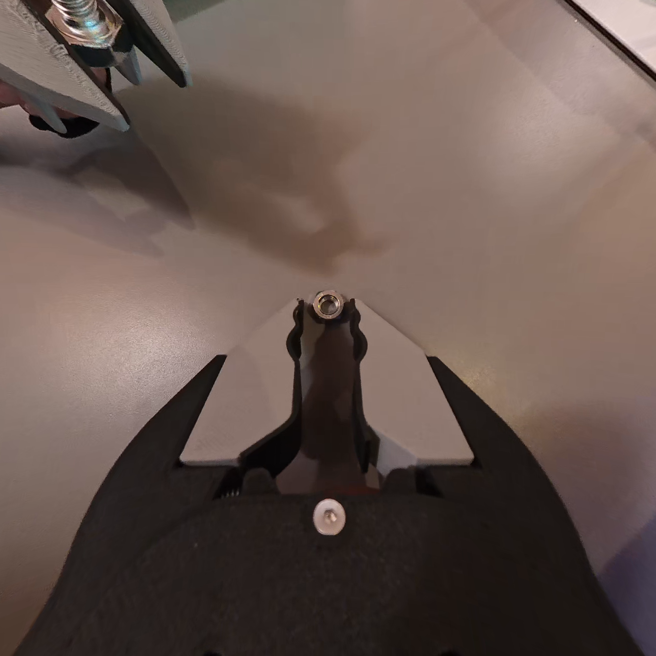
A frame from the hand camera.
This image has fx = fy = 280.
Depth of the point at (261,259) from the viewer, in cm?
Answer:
approx. 16.3 centimetres
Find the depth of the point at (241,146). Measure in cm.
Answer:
approx. 18.1 centimetres
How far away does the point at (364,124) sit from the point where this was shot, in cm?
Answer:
approx. 18.4 centimetres
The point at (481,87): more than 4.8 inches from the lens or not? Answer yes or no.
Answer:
yes
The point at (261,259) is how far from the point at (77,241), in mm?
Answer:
approx. 113 millimetres
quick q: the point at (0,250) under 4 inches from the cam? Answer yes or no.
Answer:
no
